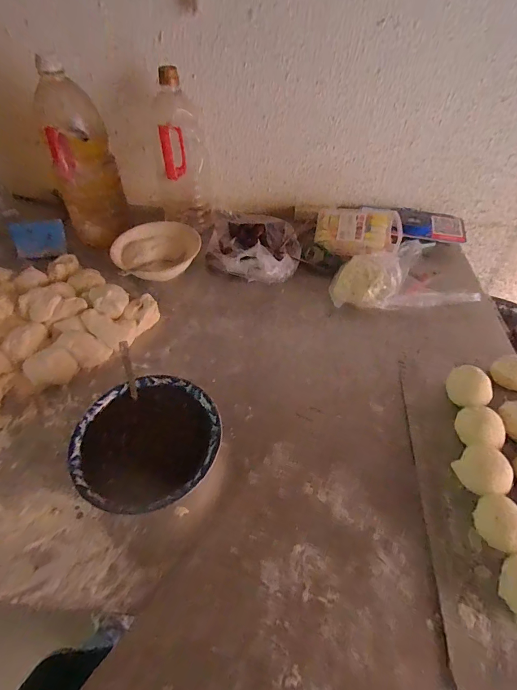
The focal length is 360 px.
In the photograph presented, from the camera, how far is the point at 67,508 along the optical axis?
1.390 feet

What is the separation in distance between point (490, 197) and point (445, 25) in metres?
0.362

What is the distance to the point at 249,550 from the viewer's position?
0.398m

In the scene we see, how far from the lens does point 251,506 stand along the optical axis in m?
0.429

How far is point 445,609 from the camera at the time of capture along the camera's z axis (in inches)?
14.51

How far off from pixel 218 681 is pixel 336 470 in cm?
24.2

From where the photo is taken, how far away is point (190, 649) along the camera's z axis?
0.344 m

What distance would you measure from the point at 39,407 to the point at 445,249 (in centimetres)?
83.6

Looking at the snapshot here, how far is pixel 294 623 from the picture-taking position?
358 millimetres

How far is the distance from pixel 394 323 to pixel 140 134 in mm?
675

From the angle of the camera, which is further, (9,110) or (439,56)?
(9,110)

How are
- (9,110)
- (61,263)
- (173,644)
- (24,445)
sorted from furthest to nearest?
(9,110)
(61,263)
(24,445)
(173,644)

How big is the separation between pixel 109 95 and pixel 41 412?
25.79 inches

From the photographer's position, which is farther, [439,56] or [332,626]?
[439,56]

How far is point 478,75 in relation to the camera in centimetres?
65.4

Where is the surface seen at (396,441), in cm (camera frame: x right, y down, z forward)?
(19.0, 13.2, 49.1)

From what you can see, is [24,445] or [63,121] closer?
[24,445]

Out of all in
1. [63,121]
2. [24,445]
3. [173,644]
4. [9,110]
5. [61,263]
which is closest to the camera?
[173,644]

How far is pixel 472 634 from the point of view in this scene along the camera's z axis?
1.160 ft

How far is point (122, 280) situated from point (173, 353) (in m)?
0.237

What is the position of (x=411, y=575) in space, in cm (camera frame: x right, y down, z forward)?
(16.6, 24.9, 38.7)

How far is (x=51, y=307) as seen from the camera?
23.29 inches

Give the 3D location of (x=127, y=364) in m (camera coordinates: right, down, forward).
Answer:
(-0.179, 0.027, 0.491)
